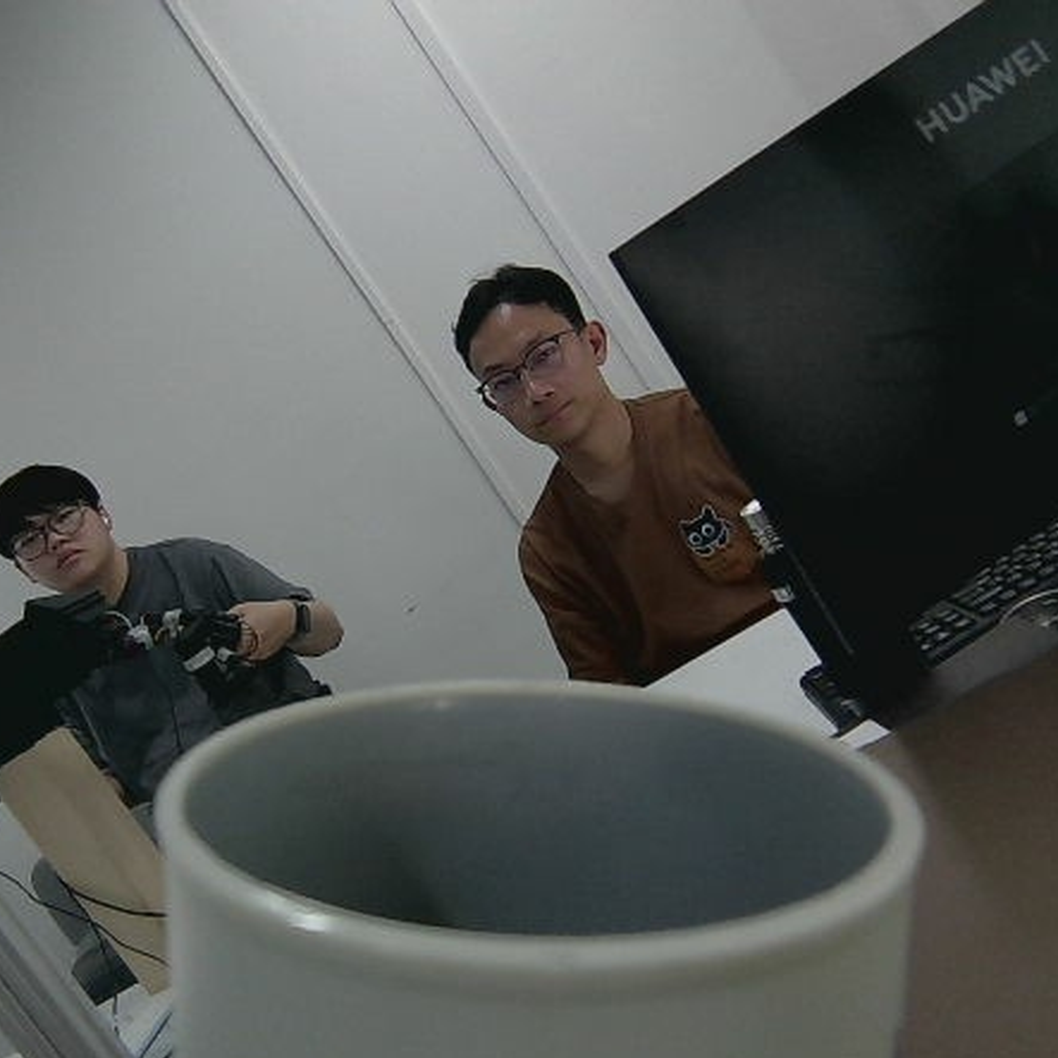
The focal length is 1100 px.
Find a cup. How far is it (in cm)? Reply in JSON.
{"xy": [486, 913], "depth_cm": 16.0}
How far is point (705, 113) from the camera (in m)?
2.400
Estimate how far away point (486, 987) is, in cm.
9.0
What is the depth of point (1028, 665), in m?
0.653
